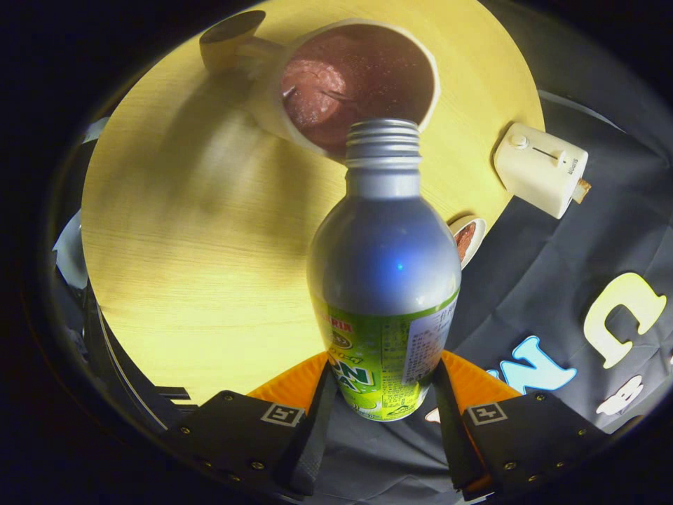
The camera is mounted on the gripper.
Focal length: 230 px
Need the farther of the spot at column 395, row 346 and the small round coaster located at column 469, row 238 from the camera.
The small round coaster located at column 469, row 238.

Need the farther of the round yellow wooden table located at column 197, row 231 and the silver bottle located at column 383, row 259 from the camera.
The round yellow wooden table.

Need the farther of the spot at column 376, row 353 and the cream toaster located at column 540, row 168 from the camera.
The cream toaster located at column 540, row 168.

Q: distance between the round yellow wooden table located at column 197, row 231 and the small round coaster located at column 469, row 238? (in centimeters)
~51.8 centimeters.

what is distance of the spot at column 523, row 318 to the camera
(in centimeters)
~49.5 centimeters.

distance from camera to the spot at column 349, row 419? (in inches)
~28.3 inches.

